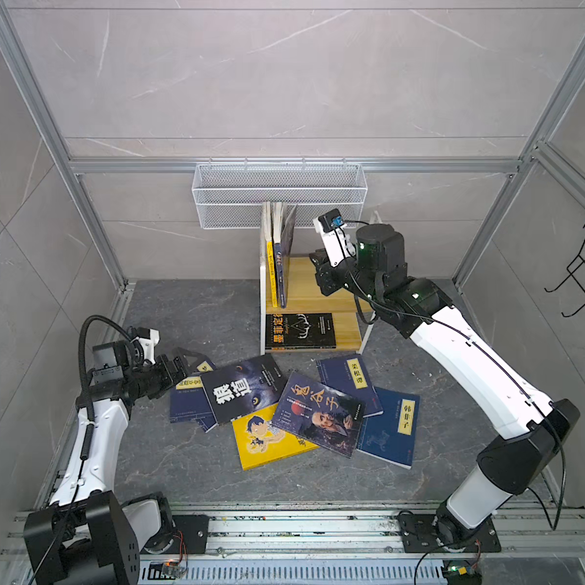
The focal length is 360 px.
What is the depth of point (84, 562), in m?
0.410
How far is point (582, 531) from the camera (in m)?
0.770
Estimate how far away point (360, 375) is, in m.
0.988
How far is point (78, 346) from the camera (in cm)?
60.3
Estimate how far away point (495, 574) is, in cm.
70.9
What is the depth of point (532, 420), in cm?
43.1
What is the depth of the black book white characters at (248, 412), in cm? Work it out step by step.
Opposite edges: (218, 423), (279, 401)
Physical size ≈ 16.3 cm
Size in pixels = √((279 − 218)² + (423 − 401)²) = 65 px
Distance from the camera = focal length × physical size ÷ size in pixels = 360 × 16.3 ÷ 65 = 90.3 cm
